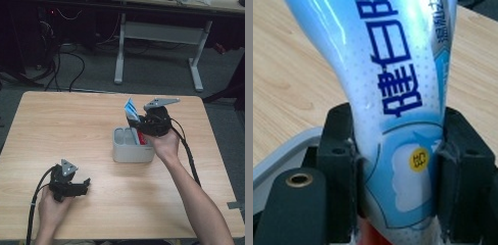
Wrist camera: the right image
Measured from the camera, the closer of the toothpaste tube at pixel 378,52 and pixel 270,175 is the toothpaste tube at pixel 378,52.
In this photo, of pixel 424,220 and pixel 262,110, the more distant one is pixel 262,110.
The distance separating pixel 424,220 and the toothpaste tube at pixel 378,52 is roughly 4.6 cm.
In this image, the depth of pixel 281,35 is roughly 39.5 cm.
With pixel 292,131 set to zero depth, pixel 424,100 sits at -22.3 cm.
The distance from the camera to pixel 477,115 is 30.8 cm.
